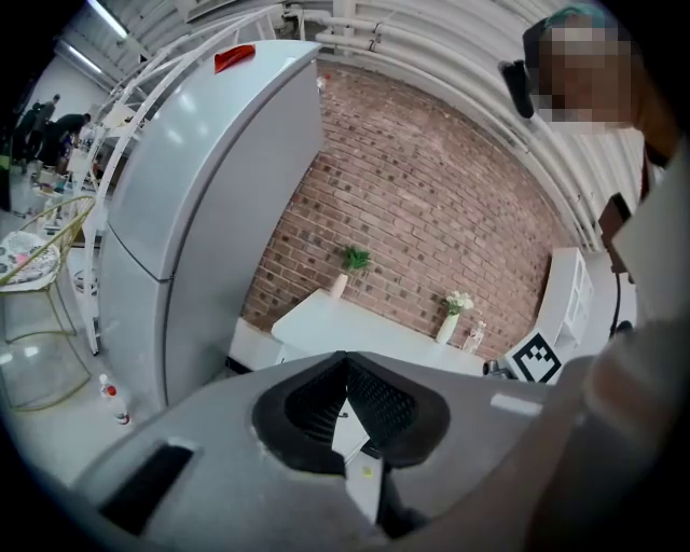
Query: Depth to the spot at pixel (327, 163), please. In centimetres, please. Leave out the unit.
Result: 85.5
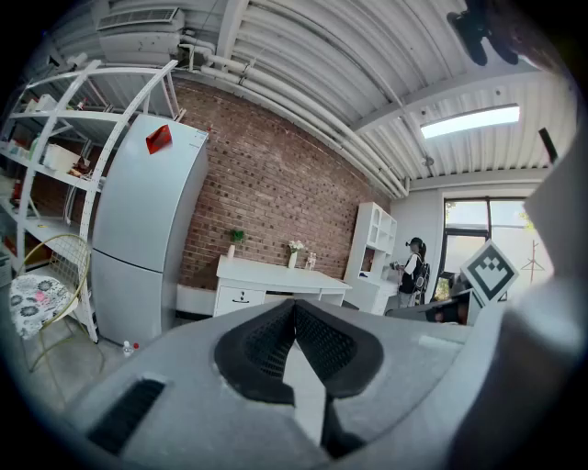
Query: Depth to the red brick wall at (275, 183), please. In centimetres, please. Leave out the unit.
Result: 151.1
